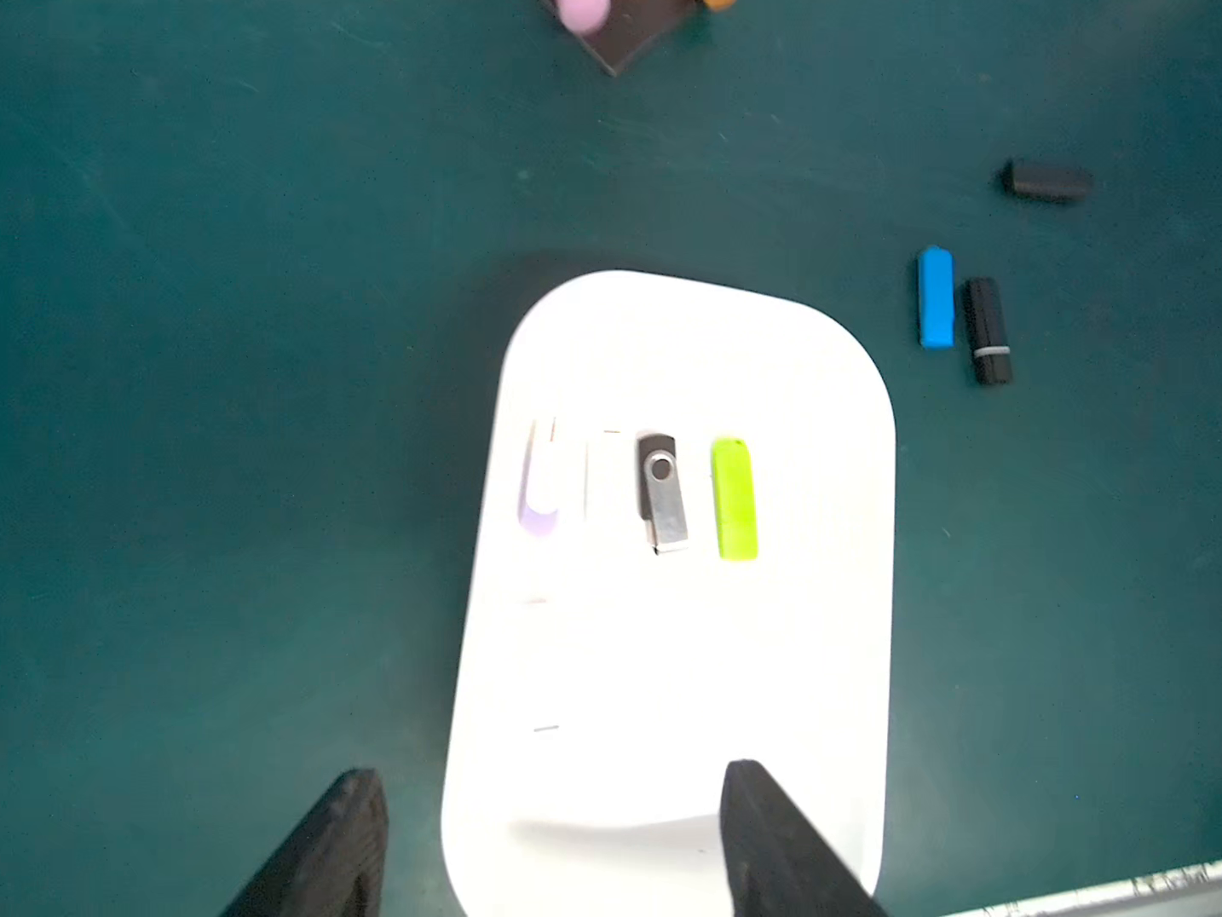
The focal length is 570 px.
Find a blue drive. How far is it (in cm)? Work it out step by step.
Pixel: (933, 262)
Opposite edges: (936, 247), (936, 348)
Size in the image = 348 − 247 = 101 px
True size ≈ 5.3 cm
Distance = focal length × true size / size in the image = 570 × 5.3 / 101 = 29.9 cm
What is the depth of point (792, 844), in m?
0.07
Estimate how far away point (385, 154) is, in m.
0.29
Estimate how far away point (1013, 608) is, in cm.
29.8
